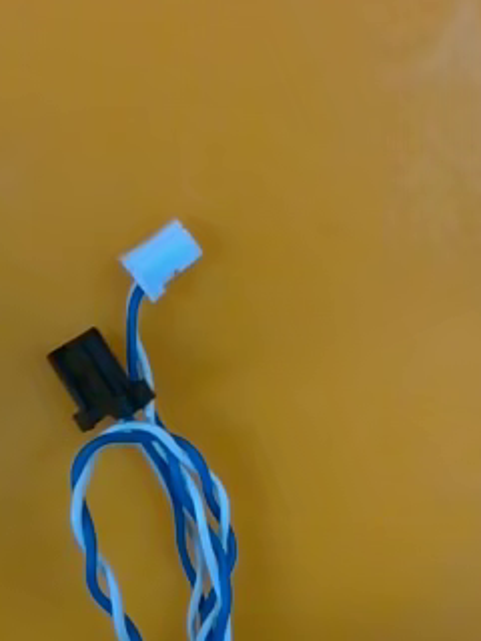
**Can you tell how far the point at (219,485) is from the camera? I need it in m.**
Roughly 0.096 m.

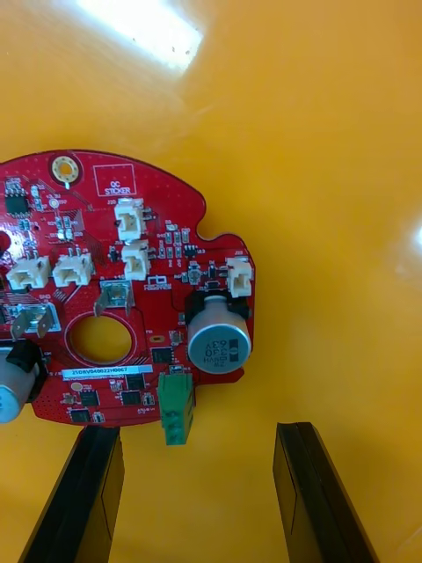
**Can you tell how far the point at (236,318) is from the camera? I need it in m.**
Roughly 0.087 m.

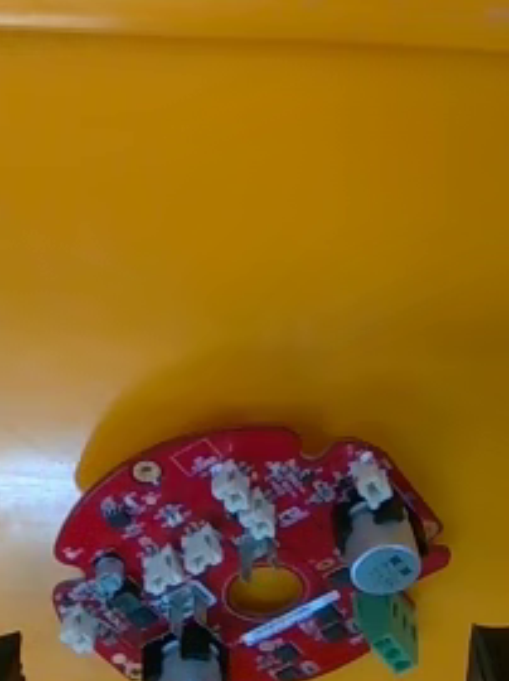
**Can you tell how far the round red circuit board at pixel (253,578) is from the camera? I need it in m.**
Roughly 0.254 m.

